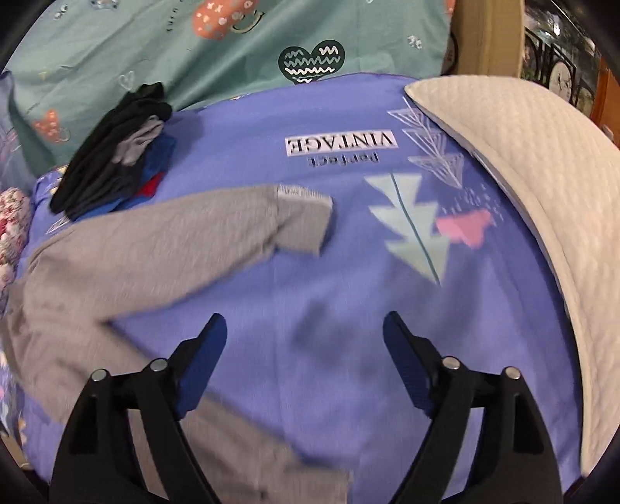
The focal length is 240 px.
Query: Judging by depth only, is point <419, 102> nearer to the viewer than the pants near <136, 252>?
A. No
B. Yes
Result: A
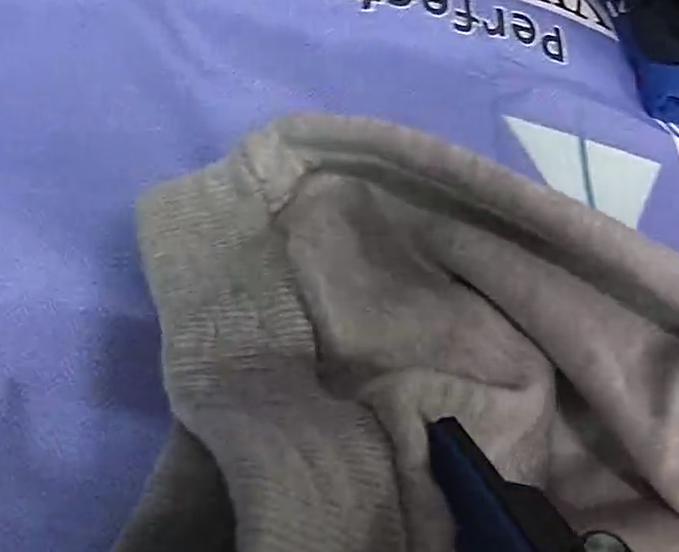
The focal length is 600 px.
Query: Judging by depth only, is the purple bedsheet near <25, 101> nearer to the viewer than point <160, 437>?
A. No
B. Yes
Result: A
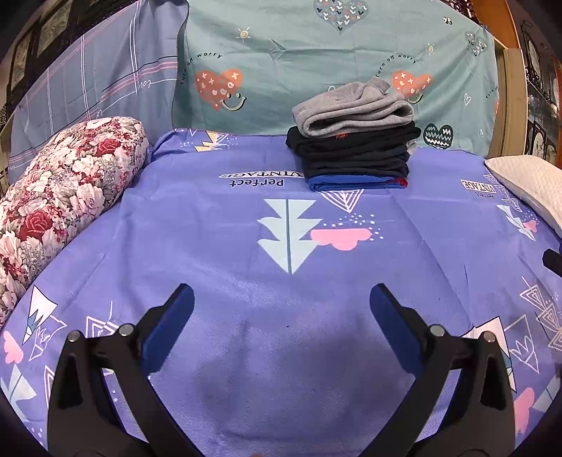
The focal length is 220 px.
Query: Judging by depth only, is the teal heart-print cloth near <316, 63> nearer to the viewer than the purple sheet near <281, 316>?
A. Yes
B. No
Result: B
